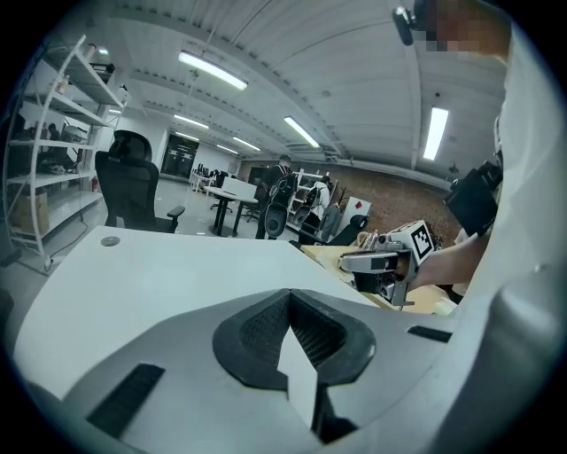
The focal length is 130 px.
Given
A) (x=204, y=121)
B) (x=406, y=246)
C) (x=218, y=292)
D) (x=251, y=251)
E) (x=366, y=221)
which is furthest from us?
(x=204, y=121)

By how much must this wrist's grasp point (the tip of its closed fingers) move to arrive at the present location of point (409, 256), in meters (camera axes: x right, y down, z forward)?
(0.201, -0.001, 0.067)

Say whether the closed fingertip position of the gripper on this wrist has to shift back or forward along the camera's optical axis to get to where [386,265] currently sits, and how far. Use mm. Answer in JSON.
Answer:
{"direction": "forward", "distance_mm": 79}

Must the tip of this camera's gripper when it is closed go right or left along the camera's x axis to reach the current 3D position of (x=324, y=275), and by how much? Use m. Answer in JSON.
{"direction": "right", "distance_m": 0.138}

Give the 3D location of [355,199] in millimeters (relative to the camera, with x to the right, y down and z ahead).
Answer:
(1691, -650, 3019)

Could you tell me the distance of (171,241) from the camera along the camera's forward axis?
0.33 meters

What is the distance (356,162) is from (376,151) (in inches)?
25.16

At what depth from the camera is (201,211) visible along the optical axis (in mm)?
3069

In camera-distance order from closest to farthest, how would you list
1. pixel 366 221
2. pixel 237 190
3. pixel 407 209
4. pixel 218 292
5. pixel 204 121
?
pixel 218 292 < pixel 366 221 < pixel 237 190 < pixel 407 209 < pixel 204 121

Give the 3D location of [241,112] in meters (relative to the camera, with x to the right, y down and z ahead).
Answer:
(-1.259, -3.192, 2.986)

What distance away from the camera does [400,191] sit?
277.9cm

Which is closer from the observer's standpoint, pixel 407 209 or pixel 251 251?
pixel 251 251

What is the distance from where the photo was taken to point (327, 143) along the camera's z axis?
11.255 ft

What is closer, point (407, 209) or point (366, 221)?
point (366, 221)

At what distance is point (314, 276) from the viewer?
1.481 feet

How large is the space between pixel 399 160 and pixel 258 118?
4023 millimetres

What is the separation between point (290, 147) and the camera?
14.099 ft

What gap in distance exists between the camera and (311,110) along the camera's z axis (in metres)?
2.24

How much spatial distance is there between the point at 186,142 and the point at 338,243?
6.73 metres

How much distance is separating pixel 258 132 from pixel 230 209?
2.82m

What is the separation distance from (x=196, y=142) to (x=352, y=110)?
5.88m

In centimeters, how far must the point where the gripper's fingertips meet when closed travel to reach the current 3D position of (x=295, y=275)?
33.0

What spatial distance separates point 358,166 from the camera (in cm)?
335.8

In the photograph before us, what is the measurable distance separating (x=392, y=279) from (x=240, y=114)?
4549 mm

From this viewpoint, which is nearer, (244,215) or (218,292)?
(218,292)

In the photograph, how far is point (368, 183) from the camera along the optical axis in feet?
10.93

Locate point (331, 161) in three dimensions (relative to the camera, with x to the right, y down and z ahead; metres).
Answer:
(1.460, -2.055, 3.942)
